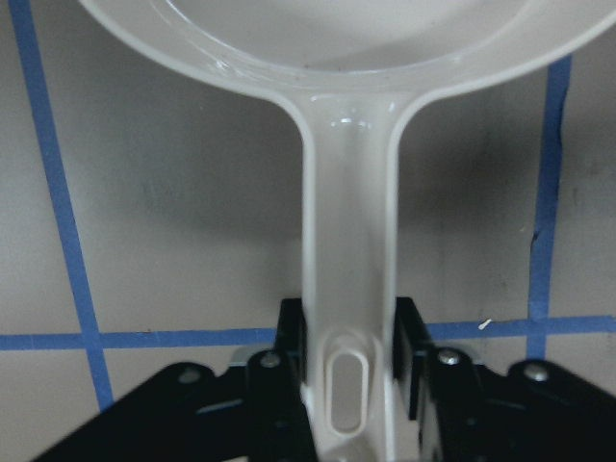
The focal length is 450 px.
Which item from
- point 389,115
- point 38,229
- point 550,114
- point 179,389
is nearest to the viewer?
point 179,389

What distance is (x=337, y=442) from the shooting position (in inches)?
6.27

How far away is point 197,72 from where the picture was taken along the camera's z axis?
0.148 m

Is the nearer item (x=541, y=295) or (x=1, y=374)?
(x=541, y=295)

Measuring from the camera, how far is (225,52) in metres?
0.179

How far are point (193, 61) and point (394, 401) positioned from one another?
0.455ft

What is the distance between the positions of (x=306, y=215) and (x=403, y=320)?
0.158ft

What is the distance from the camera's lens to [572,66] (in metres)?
0.202

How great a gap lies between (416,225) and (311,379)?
0.100 m

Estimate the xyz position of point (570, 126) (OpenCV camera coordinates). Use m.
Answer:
(0.121, -0.048, 0.208)

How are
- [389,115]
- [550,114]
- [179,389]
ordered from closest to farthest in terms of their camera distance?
[179,389] → [389,115] → [550,114]

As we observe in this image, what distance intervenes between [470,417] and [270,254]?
0.488ft

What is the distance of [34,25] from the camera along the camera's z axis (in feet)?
0.682

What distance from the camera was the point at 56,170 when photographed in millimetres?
222

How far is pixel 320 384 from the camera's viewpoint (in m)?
0.156

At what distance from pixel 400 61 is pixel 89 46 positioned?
14.5 centimetres

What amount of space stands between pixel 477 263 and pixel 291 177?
103 mm

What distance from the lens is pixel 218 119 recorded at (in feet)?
0.701

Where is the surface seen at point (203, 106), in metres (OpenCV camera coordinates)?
(-0.052, -0.059, 0.213)

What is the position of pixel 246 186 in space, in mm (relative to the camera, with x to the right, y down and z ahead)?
(-32, -22, 220)

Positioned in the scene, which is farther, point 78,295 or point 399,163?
point 78,295

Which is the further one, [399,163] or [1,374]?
[1,374]

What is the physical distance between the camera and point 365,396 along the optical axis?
157 millimetres
